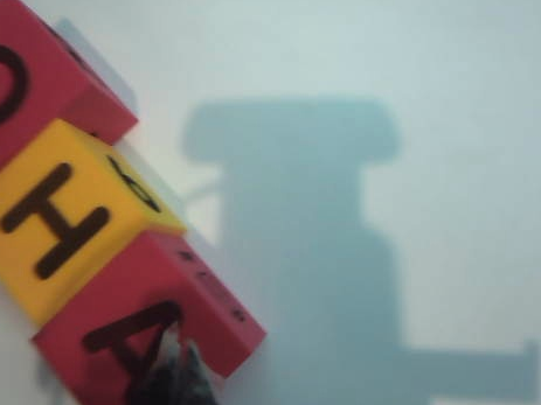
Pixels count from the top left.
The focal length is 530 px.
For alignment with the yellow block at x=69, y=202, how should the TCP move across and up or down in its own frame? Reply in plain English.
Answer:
The in-plane displacement from the gripper axis to the yellow block at x=69, y=202 amounts to 4.5 cm to the left and 2.3 cm down.
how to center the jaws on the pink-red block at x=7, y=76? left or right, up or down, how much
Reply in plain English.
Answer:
7.1 cm to the left and 0.8 cm up, roughly.
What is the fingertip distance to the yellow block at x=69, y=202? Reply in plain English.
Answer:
It's 9.2 cm.
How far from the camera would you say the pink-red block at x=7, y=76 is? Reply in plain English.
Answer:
Close to 18.6 cm.
